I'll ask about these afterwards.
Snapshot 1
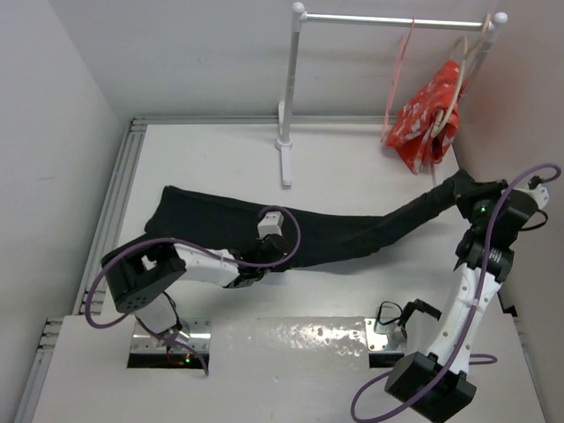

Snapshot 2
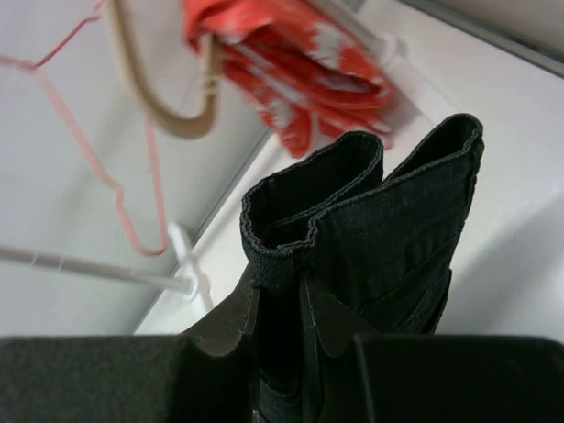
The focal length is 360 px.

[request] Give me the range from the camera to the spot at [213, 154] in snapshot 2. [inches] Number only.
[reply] 28.7
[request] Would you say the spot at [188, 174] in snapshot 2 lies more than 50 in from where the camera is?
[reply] Nope
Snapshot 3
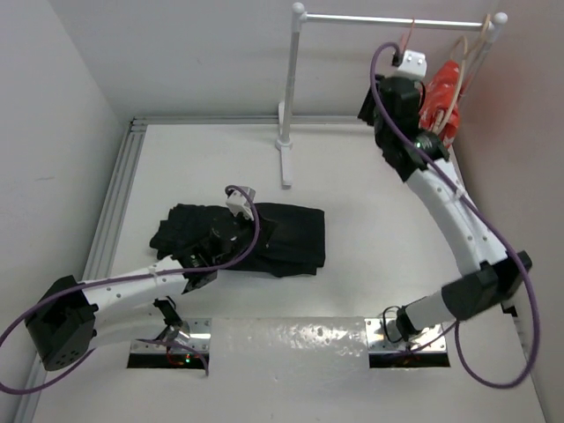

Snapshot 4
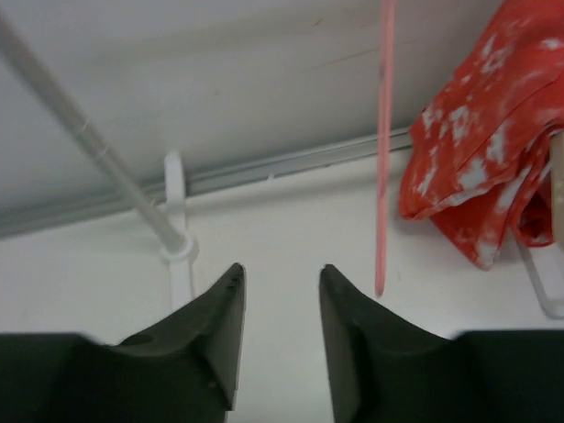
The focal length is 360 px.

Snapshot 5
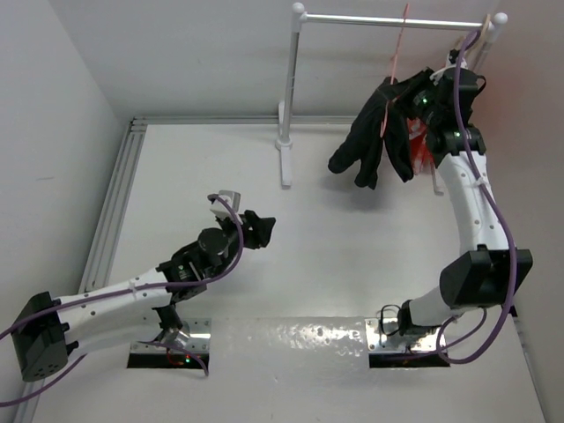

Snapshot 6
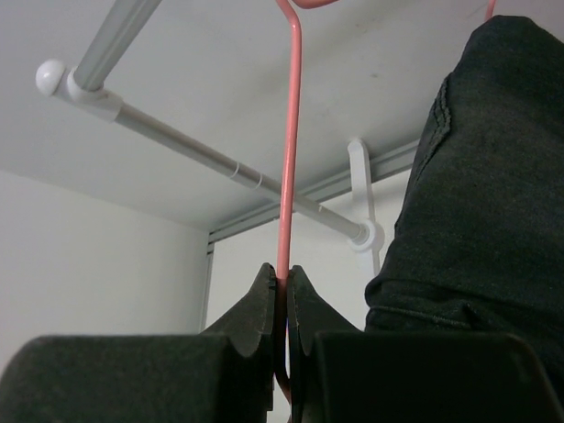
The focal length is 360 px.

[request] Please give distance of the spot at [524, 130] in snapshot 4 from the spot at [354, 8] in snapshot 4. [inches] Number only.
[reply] 11.1
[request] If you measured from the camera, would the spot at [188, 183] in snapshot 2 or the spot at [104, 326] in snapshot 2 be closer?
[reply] spot at [188, 183] in snapshot 2
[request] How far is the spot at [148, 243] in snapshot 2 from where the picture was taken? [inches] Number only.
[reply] 32.2
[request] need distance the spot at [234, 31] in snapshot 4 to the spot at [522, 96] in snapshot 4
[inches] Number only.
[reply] 13.5
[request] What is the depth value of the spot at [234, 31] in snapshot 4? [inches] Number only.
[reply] 18.7
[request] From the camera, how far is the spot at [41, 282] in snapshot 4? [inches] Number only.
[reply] 24.0
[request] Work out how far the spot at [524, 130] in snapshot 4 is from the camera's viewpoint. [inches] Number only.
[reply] 11.9
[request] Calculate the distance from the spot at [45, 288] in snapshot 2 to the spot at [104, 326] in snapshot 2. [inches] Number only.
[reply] 8.2
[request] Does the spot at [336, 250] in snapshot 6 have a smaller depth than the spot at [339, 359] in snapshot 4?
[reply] Nope
